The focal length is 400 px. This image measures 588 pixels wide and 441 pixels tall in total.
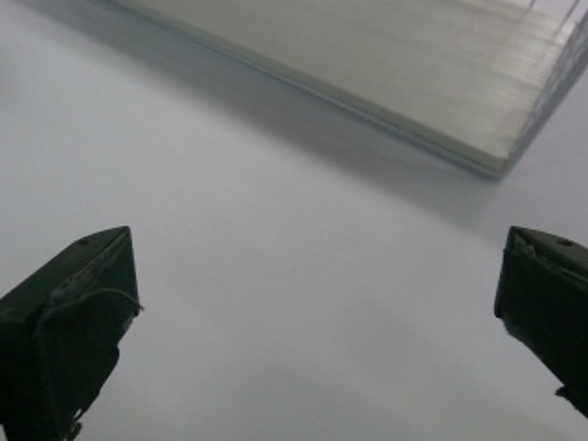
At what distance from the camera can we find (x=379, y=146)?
0.243 metres

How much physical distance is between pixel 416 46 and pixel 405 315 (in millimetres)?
183

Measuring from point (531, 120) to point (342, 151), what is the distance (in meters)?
0.100

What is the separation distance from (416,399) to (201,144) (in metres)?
0.180

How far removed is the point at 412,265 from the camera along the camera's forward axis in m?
0.202

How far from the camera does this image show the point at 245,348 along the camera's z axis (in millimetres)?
181

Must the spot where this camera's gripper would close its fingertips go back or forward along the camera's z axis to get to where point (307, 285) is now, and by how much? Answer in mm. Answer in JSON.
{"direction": "forward", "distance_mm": 84}

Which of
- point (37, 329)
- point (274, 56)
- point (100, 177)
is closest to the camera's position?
point (37, 329)

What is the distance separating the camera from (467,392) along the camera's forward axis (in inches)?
6.77

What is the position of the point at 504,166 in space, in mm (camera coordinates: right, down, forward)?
(116, -30, 223)

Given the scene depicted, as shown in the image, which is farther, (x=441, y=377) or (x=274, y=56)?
(x=274, y=56)

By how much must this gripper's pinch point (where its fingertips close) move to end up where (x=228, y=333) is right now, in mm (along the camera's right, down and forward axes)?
(-35, 46, 72)

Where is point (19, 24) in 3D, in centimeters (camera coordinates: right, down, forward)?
(-22.0, -15.7, 31.0)

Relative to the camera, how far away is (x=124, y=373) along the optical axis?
0.175 metres

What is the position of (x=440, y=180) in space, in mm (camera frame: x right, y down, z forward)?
(83, -22, 229)

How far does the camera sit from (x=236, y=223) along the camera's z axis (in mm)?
215

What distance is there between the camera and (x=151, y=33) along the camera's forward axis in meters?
0.302

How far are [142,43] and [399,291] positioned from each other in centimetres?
25.8

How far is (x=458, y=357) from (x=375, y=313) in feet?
0.131

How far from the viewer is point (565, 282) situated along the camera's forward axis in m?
0.074

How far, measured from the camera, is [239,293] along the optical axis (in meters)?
0.194

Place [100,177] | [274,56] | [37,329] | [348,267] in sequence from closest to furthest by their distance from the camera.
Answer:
[37,329] < [348,267] < [100,177] < [274,56]

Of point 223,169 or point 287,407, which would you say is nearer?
point 287,407

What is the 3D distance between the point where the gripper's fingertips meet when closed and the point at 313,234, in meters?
0.099

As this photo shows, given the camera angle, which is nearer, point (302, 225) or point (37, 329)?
point (37, 329)

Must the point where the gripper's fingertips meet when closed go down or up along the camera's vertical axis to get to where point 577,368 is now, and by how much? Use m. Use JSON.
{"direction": "down", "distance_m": 0.020}

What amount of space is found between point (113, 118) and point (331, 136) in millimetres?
142
